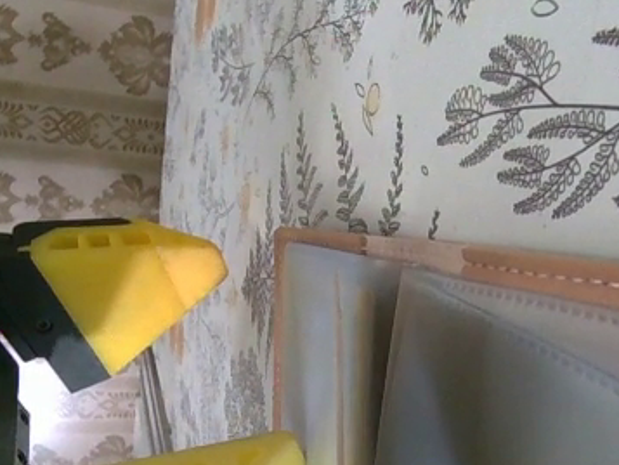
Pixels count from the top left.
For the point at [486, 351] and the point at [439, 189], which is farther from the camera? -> point at [439, 189]
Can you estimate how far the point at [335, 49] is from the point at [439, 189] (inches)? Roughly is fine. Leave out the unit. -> 3
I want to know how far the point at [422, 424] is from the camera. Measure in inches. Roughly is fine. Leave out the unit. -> 5
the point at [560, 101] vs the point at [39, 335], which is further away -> point at [39, 335]
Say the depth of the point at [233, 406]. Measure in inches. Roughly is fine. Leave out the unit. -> 11
